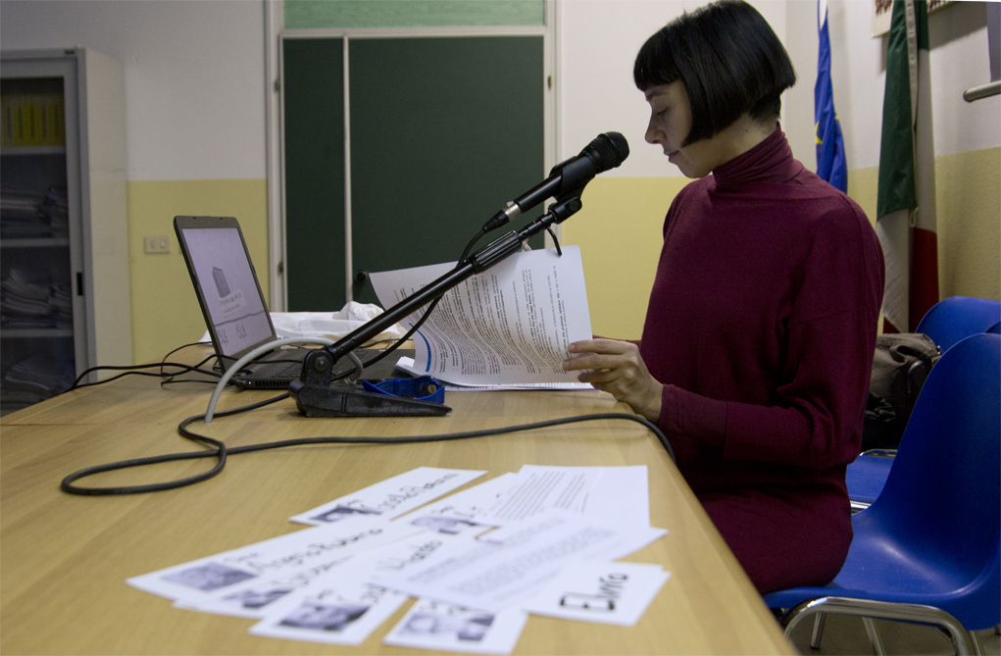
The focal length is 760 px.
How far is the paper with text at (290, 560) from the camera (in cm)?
54.6
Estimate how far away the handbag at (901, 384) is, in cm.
182.6
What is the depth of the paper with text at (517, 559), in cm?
54.0
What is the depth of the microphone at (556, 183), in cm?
98.7
